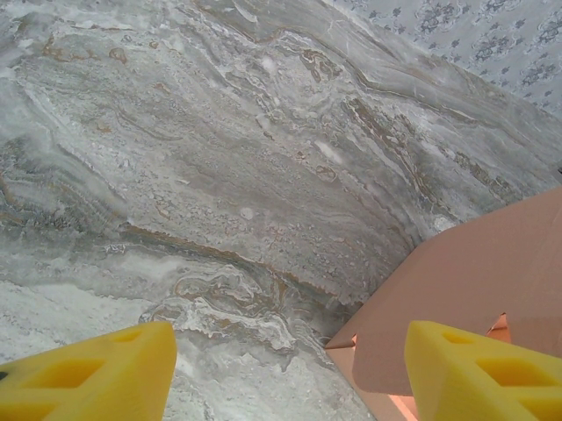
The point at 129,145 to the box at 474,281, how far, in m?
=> approximately 0.248 m
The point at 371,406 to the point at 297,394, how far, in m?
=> approximately 0.057 m
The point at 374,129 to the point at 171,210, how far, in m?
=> approximately 0.244 m
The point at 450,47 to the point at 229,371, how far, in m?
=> approximately 0.568 m
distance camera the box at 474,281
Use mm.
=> approximately 199 mm
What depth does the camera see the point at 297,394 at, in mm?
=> approximately 231 mm
